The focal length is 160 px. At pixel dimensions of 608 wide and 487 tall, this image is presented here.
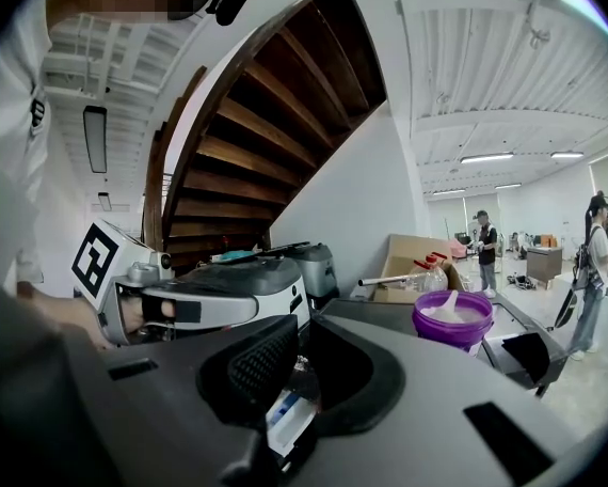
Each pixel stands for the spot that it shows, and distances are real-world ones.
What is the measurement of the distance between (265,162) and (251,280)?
1.09 metres

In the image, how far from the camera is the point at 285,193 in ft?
6.17

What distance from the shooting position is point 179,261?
1567 mm

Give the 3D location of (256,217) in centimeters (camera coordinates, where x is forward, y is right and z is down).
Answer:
(179.2, -54.4, -29.8)

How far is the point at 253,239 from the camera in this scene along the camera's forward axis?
222.5 centimetres

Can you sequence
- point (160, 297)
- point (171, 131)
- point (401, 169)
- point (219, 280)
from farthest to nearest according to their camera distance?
point (401, 169) → point (171, 131) → point (219, 280) → point (160, 297)

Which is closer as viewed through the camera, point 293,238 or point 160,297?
point 160,297

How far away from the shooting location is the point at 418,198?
5.236ft

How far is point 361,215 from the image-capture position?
5.145ft

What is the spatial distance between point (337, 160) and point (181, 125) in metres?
1.50

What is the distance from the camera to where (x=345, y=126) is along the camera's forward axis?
1363 mm

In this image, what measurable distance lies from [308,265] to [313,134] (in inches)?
45.15

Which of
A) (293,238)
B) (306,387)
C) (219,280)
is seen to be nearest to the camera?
(306,387)

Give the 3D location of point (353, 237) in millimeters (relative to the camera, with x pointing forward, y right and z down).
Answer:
(1633, 515, -59)

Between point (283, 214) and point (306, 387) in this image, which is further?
point (283, 214)

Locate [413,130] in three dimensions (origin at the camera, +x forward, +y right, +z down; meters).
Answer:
(1.531, 1.376, -1.397)

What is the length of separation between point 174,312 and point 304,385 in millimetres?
344

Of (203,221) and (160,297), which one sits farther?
(203,221)

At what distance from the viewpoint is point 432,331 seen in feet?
0.73

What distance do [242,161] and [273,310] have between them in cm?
107.3

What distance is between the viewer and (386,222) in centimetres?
146.9

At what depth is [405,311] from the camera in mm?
552

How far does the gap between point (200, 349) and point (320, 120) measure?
168.4 centimetres
